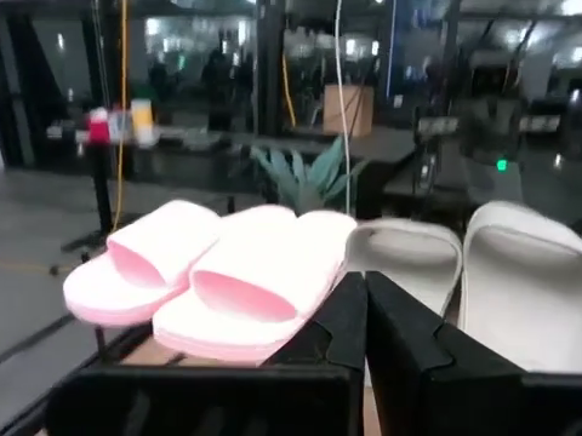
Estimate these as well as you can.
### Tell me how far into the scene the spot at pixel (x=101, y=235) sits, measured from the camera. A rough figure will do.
About 3.2m

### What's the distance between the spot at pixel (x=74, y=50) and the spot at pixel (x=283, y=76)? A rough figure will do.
About 2.8m

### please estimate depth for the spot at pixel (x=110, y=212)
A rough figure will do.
About 3.4m

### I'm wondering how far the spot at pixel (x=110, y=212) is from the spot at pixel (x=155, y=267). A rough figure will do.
About 3.3m

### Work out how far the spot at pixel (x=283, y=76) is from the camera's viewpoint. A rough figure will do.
About 2.8m

